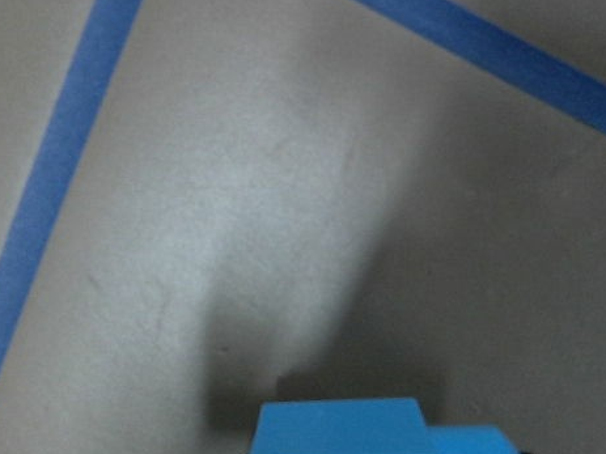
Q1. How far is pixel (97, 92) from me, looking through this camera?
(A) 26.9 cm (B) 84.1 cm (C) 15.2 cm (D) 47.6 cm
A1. (C)

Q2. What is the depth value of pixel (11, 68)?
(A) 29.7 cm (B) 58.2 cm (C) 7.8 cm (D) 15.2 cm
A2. (D)

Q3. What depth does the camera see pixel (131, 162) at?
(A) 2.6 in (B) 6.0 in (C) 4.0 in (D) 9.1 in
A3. (B)

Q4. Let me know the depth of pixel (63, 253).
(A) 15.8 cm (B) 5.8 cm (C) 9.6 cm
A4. (A)

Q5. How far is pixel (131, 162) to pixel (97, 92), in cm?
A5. 1.8 cm.

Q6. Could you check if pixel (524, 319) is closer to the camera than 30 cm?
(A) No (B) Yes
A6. (B)

